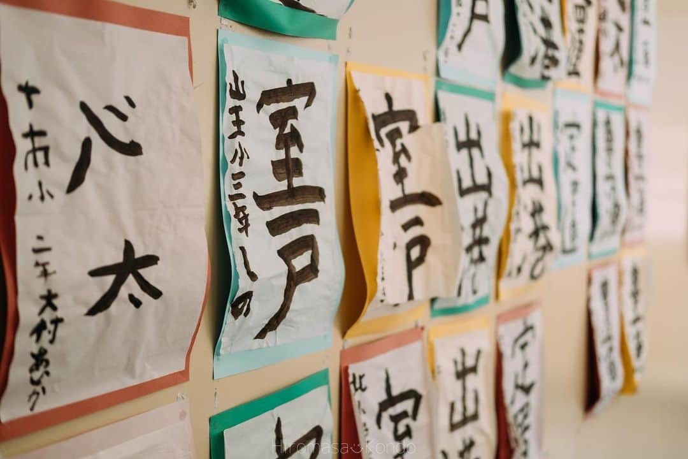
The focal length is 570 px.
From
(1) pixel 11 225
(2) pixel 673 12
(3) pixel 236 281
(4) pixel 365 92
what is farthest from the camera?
(2) pixel 673 12

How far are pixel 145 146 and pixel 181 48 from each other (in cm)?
13

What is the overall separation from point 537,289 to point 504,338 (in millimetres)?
236

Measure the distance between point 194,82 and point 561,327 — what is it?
136 cm

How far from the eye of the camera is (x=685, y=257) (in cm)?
243

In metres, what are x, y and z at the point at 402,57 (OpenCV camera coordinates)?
(0.11, -0.31, 1.04)

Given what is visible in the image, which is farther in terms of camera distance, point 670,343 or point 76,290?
point 670,343

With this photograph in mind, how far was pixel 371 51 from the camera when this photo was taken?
977 mm

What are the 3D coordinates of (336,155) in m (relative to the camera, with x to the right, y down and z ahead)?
(-0.01, -0.12, 0.93)

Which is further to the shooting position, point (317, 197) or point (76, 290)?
point (317, 197)

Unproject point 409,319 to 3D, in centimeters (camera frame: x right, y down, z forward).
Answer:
(12, 17, 110)

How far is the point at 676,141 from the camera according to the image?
2.31 metres

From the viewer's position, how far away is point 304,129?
2.76 feet

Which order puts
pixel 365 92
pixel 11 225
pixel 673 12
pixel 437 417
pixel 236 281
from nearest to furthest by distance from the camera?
pixel 11 225 < pixel 236 281 < pixel 365 92 < pixel 437 417 < pixel 673 12

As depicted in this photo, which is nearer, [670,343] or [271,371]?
[271,371]

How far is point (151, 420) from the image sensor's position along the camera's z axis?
27.8 inches

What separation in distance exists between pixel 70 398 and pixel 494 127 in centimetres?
98

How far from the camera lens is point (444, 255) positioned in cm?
107

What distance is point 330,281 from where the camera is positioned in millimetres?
885

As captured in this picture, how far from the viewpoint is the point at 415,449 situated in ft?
3.55

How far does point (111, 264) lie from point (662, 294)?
2.35 metres

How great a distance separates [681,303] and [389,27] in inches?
82.4

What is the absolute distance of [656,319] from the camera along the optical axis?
2363mm
